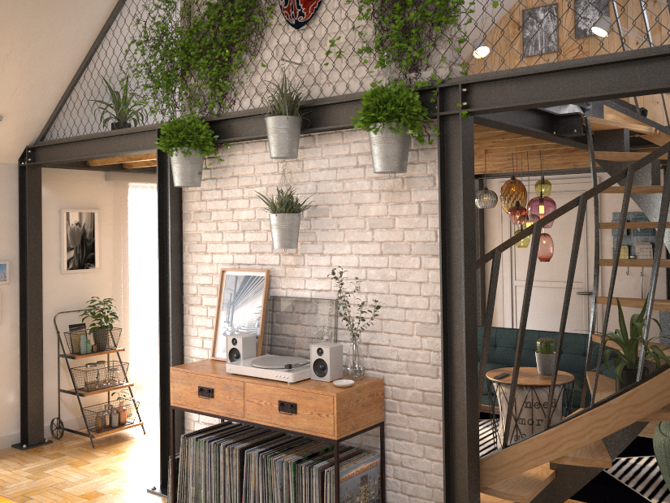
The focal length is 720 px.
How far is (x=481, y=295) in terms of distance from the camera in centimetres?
866

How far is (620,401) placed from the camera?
11.3 feet

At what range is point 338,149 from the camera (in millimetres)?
4131

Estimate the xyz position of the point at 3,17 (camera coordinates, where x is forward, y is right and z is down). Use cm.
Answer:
(488, -228, -161)

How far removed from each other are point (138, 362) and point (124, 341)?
25cm

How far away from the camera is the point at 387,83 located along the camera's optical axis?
3.88 m

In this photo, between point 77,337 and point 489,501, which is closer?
point 489,501

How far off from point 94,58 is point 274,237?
259 cm

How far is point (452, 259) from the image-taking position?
3662 mm

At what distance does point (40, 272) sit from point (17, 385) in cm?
97

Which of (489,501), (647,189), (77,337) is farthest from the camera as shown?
(77,337)

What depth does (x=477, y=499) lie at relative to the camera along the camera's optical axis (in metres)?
3.68

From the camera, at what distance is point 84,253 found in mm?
6609

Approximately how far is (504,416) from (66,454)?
3483 millimetres

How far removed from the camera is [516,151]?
5.75 m

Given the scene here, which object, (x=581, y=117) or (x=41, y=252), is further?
(x=41, y=252)

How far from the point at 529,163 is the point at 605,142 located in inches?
80.3

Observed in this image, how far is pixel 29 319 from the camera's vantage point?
6.04 m

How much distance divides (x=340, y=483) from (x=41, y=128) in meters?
3.97

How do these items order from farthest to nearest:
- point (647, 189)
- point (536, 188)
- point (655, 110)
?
point (655, 110) > point (536, 188) > point (647, 189)

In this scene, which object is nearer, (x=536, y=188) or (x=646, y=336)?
(x=646, y=336)

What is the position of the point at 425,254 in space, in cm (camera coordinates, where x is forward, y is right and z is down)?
(381, 48, 2)

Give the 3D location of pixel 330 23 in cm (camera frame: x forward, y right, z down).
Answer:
(410, -2, -132)
